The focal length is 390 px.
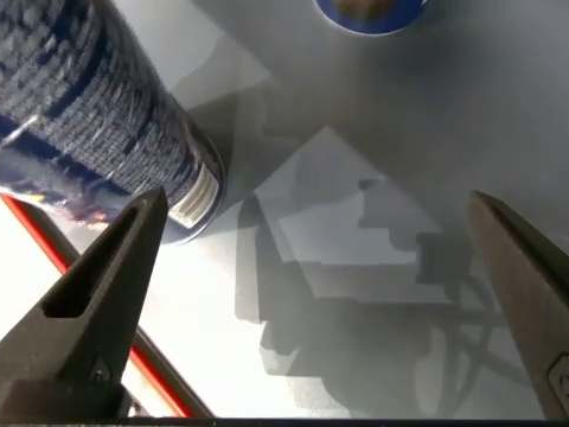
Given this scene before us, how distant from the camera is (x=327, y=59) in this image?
8.88 inches

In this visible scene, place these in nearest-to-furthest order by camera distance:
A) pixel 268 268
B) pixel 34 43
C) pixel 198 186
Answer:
pixel 34 43 < pixel 198 186 < pixel 268 268

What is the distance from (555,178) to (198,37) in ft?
0.71

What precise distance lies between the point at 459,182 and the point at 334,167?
67 mm

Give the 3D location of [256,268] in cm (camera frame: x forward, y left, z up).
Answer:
(20.0, 1.4, -2.8)

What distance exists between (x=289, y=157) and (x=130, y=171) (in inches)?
4.36

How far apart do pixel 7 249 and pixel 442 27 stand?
10.76 inches

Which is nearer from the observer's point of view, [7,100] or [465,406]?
[7,100]

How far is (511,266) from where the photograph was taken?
0.319 ft

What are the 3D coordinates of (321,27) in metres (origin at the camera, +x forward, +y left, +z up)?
(0.231, -0.022, 0.112)

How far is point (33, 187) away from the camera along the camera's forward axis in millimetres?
98

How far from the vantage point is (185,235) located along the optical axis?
0.20 meters

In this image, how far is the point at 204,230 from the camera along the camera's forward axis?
20.6cm

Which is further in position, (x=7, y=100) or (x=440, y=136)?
(x=440, y=136)

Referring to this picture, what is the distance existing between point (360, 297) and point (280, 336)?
1.75 inches

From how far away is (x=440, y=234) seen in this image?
0.20 m

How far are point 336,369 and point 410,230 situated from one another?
3.10 inches

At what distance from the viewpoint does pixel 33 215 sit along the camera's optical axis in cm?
20.8

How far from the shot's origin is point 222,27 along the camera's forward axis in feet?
0.77

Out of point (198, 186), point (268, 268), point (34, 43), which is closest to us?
point (34, 43)

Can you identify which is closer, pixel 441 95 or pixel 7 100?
pixel 7 100

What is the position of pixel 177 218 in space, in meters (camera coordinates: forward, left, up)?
(0.171, 0.047, -0.002)

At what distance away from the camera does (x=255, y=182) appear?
21.0 cm
